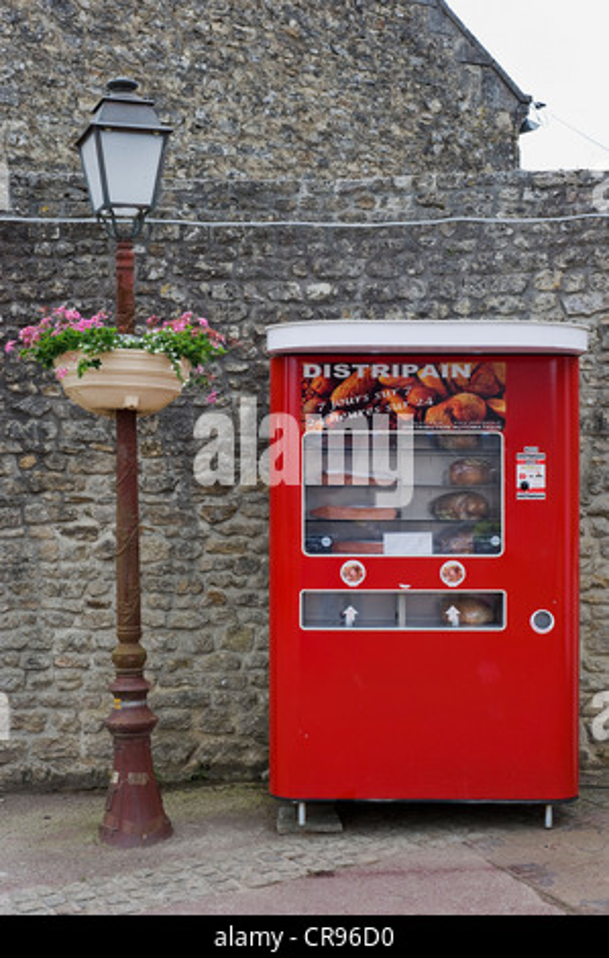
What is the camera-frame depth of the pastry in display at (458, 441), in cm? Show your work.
Opposite edges: (437, 440), (478, 441)
Actual size across the view ≈ 18.3 cm
Size in pixels = √((478 − 437)² + (441 − 440)²) = 41 px
Focal length ≈ 1070 px
Depth = focal length × actual size ÷ size in pixels = 1070 × 18.3 ÷ 41 = 477.6 cm
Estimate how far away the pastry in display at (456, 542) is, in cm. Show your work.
Opposite edges: (437, 540), (474, 540)
Actual size across the view ≈ 16.5 cm
Size in pixels = 474 − 437 = 37 px
Depth = focal length × actual size ÷ size in pixels = 1070 × 16.5 ÷ 37 = 477.2 cm
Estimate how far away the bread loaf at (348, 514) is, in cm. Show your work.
Opposite edges: (309, 513), (397, 513)
Actual size across the view ≈ 39.0 cm
Size in pixels = 397 − 309 = 88 px
Depth = focal length × actual size ÷ size in pixels = 1070 × 39.0 ÷ 88 = 474.2 cm
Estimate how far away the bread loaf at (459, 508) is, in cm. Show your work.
Opposite edges: (430, 507), (488, 507)
Actual size across the view ≈ 25.9 cm
Size in pixels = 488 − 430 = 58 px
Depth = focal length × actual size ÷ size in pixels = 1070 × 25.9 ÷ 58 = 477.8 cm
